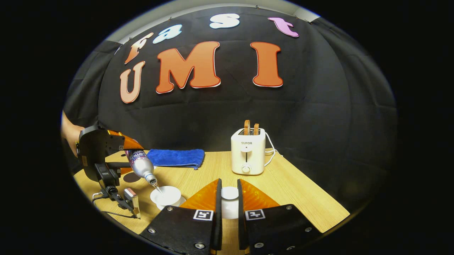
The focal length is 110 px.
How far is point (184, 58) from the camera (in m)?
0.449
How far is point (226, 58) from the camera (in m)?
0.448
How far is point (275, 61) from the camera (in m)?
0.422
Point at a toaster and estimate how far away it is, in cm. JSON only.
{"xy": [248, 144], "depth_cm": 35.1}
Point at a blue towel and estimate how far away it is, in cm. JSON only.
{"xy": [164, 158], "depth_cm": 49.8}
